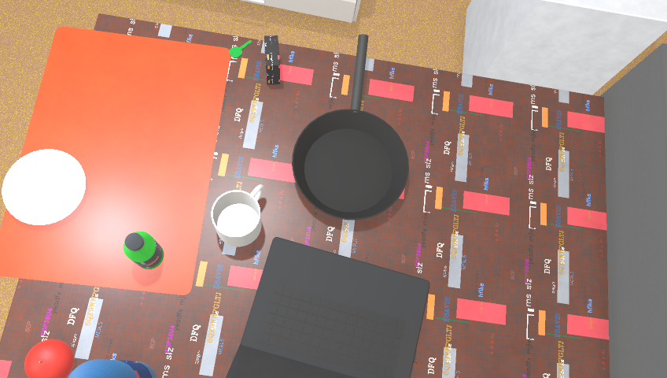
[request] How far is the spot at x=353, y=36 from me, looking through this camera? Roughly is fine.
[reply] Roughly 235 cm.
[request] How far apart, point to point, are the bottle near x=143, y=250 and the box near x=272, y=60? Roughly is fine.
[reply] Roughly 46 cm.
[request] is the plate near x=43, y=187 further away than 200 cm from cam
[reply] Nope.
[request] Let me check the distance from the mug near x=237, y=216 to the plate near x=43, y=187. Roughly is fine.
[reply] Roughly 39 cm.
[request] What's the range from the camera to the bottle near x=143, y=250? Roughly is fine.
[reply] Roughly 100 cm.
[request] Depth estimate for the spot at x=326, y=276, please. Roughly is fine.
[reply] Roughly 112 cm.
[request] Say the depth of the box near x=272, y=60. Roughly is fine.
[reply] Roughly 117 cm.
